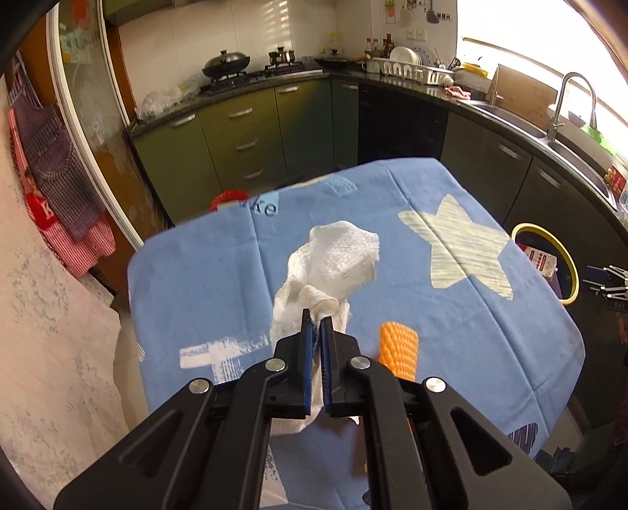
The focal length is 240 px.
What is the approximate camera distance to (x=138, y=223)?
83.5cm

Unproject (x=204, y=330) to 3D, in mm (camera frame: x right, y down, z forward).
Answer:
(-134, 89, 271)

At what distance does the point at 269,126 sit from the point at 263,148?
0.152 m

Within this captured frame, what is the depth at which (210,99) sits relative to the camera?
1.022m

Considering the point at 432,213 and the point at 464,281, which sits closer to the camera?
the point at 464,281

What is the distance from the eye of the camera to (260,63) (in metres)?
1.322

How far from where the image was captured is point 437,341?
0.793 ft

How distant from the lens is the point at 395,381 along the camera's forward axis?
2.57 inches

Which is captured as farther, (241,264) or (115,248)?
(115,248)

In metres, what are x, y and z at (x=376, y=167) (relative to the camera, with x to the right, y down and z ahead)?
(0.128, -0.179, 0.440)

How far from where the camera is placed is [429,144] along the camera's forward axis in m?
0.935

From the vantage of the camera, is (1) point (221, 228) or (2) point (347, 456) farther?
(1) point (221, 228)

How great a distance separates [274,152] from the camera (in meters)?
1.456

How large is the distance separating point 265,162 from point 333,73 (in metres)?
0.753

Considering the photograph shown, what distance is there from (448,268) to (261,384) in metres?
0.319

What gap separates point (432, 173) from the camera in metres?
0.435

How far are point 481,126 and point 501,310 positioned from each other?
0.803 metres

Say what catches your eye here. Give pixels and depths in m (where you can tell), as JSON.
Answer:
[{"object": "bin", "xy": [571, 267]}, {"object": "orange foam net sleeve", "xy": [398, 349]}, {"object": "blue tablecloth", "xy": [204, 275], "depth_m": 0.322}, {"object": "crumpled white paper towel", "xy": [334, 263]}, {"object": "apron", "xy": [59, 184]}, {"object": "sink", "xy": [579, 161]}]
